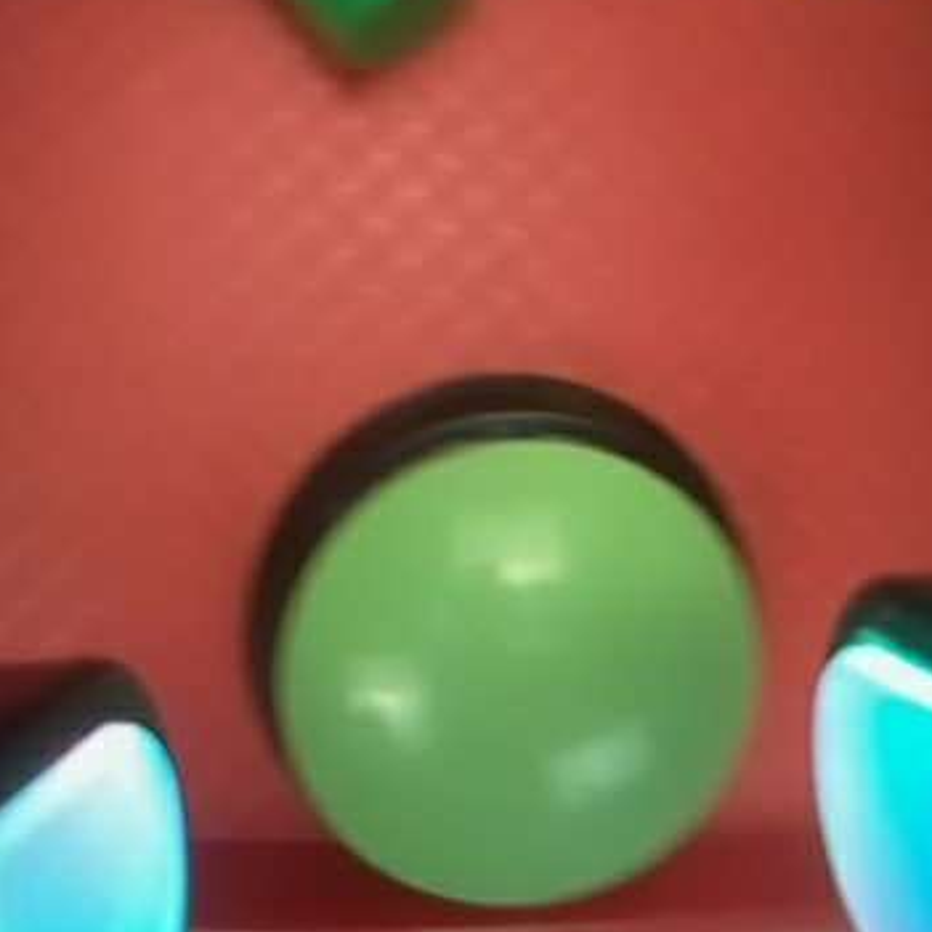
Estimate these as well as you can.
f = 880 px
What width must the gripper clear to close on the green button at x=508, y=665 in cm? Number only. 7.4
